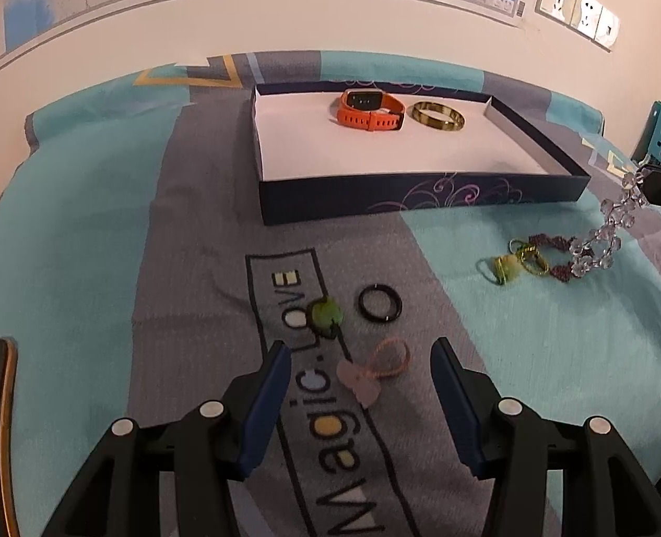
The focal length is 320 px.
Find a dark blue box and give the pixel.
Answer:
[409,194]

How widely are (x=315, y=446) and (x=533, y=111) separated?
603mm

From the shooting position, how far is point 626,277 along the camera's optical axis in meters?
0.18

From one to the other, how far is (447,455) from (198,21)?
469 mm

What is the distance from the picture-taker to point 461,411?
78 mm

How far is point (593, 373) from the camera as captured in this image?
133mm

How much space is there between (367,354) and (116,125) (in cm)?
38.3

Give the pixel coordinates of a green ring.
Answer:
(326, 314)

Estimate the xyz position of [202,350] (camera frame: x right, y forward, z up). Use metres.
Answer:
(-0.059, 0.136, -0.037)

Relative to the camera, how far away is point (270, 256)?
17.7 cm

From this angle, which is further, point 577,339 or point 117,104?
point 117,104

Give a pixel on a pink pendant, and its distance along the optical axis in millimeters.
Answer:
(362, 380), 134 millimeters

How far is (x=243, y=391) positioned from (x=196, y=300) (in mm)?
81

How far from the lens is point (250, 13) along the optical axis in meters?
0.29

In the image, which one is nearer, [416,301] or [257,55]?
[416,301]

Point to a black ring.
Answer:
(380,302)

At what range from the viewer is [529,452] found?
0.176 ft

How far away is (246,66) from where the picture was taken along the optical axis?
12.95 inches

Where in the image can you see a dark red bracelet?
(558, 254)

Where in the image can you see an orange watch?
(370, 111)

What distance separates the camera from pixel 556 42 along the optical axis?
35.0cm

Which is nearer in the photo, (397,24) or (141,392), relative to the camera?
(141,392)

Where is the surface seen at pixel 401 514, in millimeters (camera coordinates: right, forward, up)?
(25, 95, -96)
